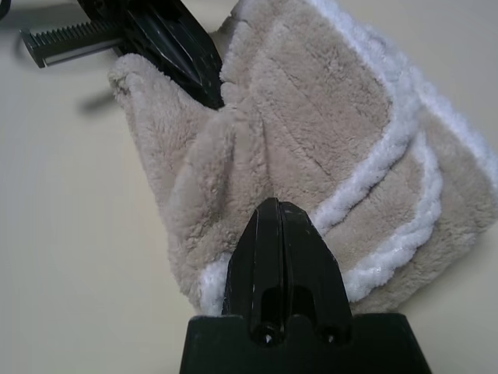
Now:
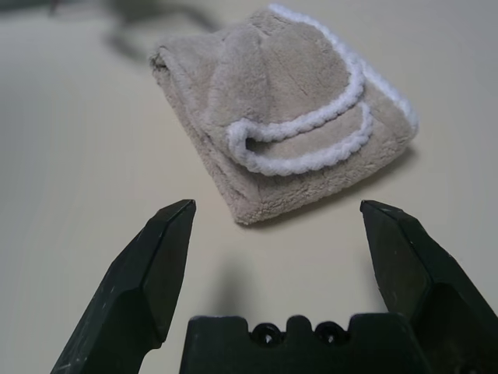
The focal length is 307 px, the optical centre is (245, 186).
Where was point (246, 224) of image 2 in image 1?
hidden
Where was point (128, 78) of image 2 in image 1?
[77, 93]
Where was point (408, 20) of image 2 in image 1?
[455, 21]
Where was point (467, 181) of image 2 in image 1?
out of view
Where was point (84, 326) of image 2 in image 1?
on the gripper
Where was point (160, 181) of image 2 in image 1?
[98, 271]
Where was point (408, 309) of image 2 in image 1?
on the gripper
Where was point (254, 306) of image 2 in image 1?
out of view
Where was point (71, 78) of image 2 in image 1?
out of view
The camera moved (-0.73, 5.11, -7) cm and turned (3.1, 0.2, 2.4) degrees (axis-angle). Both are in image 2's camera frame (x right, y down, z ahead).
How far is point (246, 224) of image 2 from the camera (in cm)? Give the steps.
In image 1: hidden, so can't triangulate
Estimated depth: about 18.3 cm
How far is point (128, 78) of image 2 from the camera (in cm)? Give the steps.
In image 1: (77, 93)
Lens distortion: small
Without the rotation = (77, 93) rotated by (-3.1, -0.2, -2.4) degrees = (75, 118)
Parallax in x = 75 - 128 = -53 px
Pixels from centre = 75 - 245 = -170 px
Depth = (focal length * move right - pixels from centre * move ahead) / parallax = (307 * (-0.73) - (-170) * (-7)) / (-53) = (-224.11 - 1190) / (-53) = -1414.11 / (-53) = 26.7 cm
